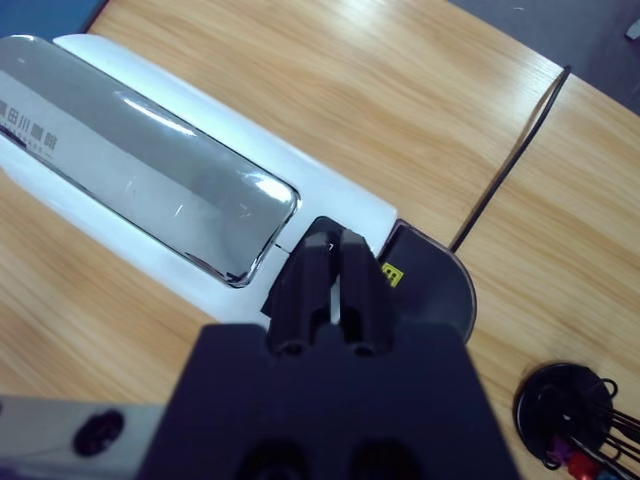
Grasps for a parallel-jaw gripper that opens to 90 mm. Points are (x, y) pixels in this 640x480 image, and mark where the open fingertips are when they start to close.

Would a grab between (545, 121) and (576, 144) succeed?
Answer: No

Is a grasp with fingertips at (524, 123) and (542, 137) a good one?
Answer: Yes

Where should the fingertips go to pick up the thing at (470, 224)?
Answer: [[508, 144], [529, 158]]

